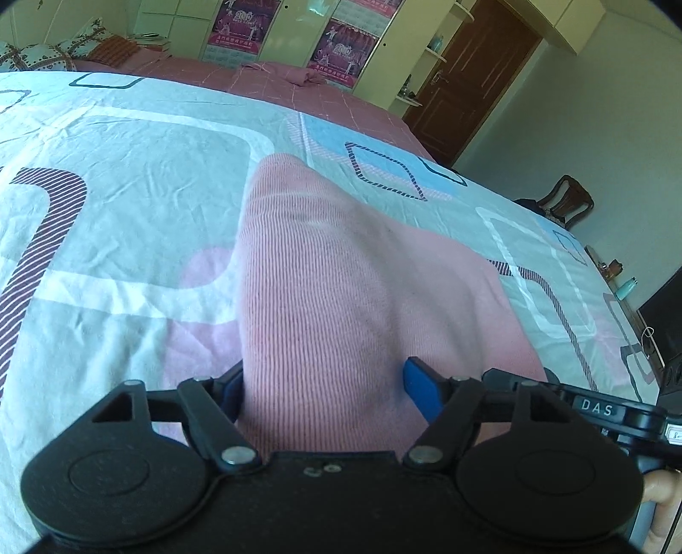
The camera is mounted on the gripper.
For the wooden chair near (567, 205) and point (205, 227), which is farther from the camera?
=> the wooden chair near (567, 205)
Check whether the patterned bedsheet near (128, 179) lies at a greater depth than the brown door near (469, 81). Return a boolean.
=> false
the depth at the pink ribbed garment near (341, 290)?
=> 0.5 feet
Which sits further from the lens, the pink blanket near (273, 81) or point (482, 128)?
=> point (482, 128)
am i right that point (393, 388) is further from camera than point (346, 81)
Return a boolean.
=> false
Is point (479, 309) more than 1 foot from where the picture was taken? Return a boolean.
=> false
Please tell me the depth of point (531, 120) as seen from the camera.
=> 7.5 feet
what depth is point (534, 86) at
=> 7.2 feet
